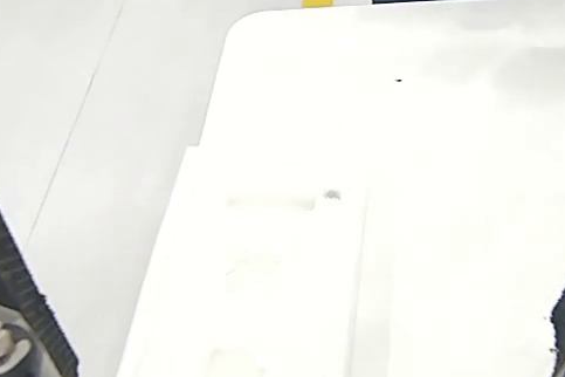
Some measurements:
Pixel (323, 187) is 3 centimeters above the table.
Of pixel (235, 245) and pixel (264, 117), pixel (235, 245) is higher.
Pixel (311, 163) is 3 centimeters above the table.
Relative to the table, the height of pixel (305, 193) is 3 centimeters.
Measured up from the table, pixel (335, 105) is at 0 centimeters.
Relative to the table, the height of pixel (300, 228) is 3 centimeters.
